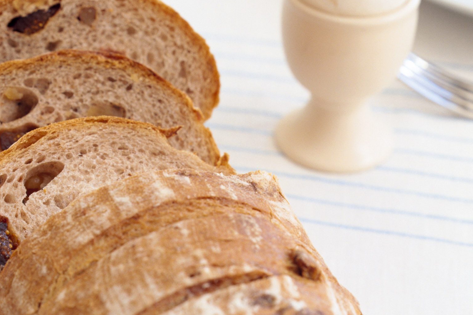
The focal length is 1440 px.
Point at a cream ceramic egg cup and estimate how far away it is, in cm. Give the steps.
Location: (341, 82)
Edge pixels: (328, 171), (352, 16)
Apparent span = sqrt((352 - 328)^2 + (171 - 16)^2) = 157 px
Physical span: about 6.2 cm
Depth = focal length * physical span / apparent span = 1440 * 6.2 / 157 = 56.9 cm
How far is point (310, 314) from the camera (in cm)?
42.1
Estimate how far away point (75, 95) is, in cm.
51.8
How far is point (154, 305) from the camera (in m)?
0.420
